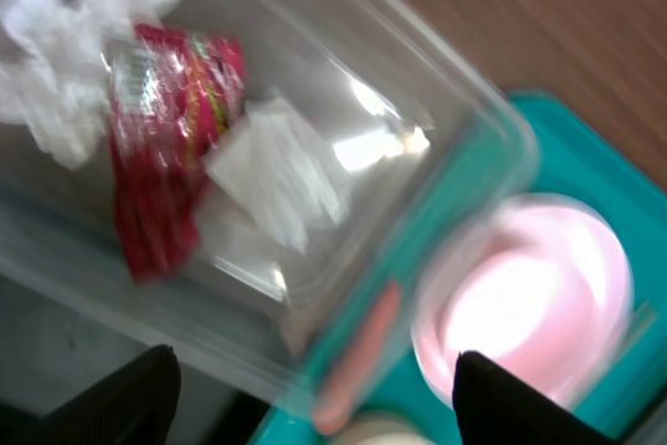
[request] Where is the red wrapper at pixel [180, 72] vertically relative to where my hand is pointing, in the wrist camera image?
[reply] Estimate: 4.9 centimetres up.
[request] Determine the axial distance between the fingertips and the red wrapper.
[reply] It's 16.1 centimetres.
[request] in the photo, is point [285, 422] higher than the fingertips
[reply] No.
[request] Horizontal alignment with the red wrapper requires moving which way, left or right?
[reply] That's left.
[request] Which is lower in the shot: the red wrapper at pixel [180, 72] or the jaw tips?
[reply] The jaw tips are lower in the shot.
